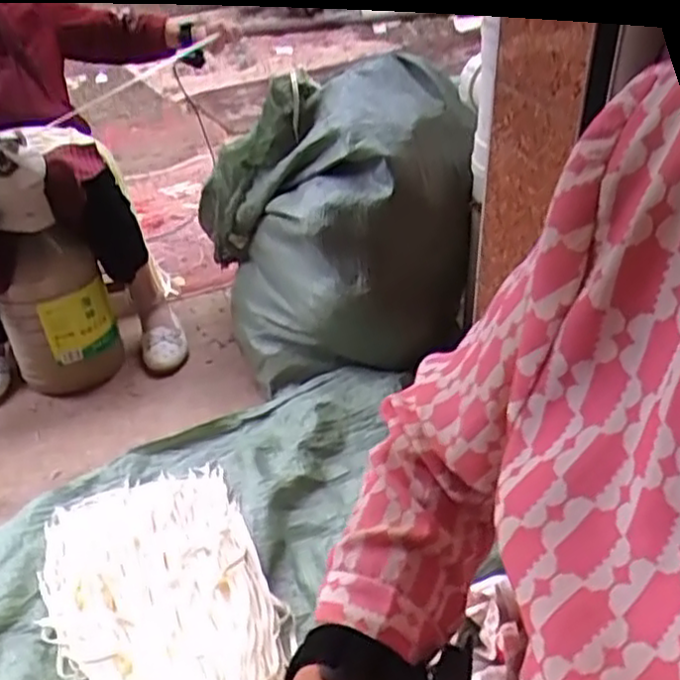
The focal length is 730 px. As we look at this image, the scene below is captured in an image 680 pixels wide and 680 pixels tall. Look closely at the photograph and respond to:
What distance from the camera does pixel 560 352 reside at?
0.289 metres

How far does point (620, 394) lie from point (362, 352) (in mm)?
1021

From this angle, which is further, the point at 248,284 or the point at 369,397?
the point at 248,284

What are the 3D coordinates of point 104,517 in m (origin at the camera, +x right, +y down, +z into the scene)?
(-0.347, 0.262, 1.071)

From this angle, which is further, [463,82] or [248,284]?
[248,284]

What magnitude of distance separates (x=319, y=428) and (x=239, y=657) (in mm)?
442

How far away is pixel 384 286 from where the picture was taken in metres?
1.208

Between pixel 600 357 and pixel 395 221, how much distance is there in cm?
90.8

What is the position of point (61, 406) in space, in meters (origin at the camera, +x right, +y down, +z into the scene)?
(-0.567, 0.136, 1.480)

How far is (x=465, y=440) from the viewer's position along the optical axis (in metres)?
0.362

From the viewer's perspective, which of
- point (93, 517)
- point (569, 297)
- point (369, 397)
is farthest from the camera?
point (369, 397)

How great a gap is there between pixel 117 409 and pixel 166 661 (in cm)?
68.0

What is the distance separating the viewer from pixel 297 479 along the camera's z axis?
1.107 metres

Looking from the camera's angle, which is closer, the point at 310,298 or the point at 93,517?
the point at 93,517

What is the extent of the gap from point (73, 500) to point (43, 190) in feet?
1.953

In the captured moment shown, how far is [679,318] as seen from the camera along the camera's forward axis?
244mm

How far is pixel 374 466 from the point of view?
413 mm

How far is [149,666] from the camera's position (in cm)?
83.3

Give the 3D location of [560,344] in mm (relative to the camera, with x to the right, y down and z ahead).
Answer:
(87, 2, 287)

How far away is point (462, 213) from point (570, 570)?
1035 mm

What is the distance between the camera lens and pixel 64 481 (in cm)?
125.1

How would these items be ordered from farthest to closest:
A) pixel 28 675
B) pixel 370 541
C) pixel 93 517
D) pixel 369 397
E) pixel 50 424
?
pixel 50 424
pixel 369 397
pixel 93 517
pixel 28 675
pixel 370 541

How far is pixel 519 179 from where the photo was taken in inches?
37.58
